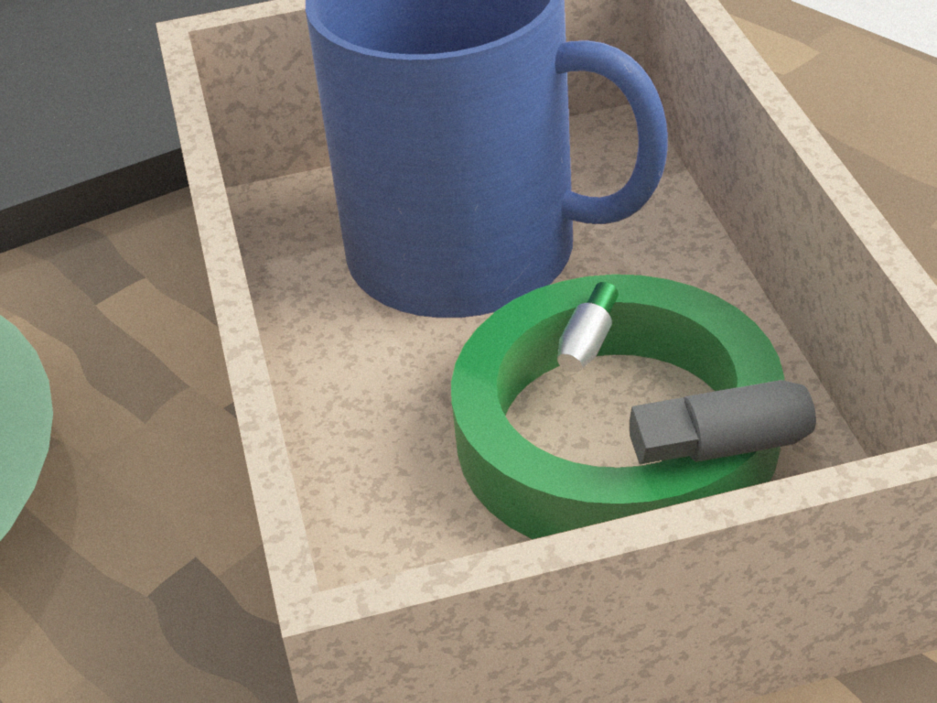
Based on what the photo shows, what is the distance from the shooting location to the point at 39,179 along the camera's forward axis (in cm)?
64.6

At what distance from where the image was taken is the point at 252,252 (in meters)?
0.599

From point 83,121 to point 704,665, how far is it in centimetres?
38.9

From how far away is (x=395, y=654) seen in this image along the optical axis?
0.385 metres

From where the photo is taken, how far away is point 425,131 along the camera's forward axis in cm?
50.8

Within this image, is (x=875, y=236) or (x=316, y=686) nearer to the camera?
(x=316, y=686)

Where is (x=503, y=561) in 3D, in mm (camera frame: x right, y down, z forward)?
(9, 51, 383)

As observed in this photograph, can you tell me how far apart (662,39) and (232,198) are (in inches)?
7.12

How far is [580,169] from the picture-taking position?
0.623 m

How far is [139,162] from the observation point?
62.2cm

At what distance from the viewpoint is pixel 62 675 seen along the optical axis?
461 millimetres

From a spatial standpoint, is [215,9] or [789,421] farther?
[215,9]

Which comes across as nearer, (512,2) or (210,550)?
(210,550)

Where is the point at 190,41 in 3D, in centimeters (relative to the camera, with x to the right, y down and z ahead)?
(-10.4, -11.6, 58.6)

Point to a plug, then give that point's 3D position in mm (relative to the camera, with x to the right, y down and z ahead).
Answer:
(722, 422), at (74, 21, 456)

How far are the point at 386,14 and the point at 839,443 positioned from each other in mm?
222

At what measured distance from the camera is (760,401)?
0.460 metres

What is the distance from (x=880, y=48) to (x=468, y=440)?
30.8 cm
